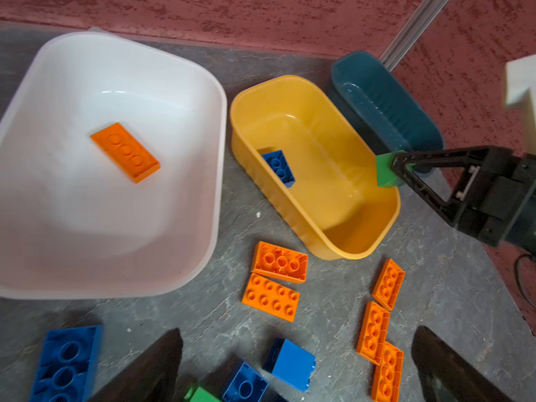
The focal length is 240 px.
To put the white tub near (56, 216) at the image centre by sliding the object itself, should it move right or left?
right
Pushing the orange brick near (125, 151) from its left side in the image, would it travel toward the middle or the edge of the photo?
the middle
